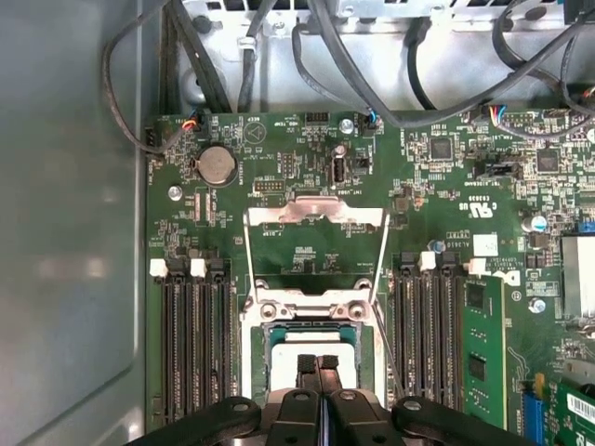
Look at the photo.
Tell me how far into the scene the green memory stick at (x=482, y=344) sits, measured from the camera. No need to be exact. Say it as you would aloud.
Seventeen centimetres
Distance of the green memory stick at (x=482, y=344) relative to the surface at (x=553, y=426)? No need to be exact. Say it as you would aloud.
Five centimetres
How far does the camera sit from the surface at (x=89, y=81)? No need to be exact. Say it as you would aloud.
Fifteen centimetres
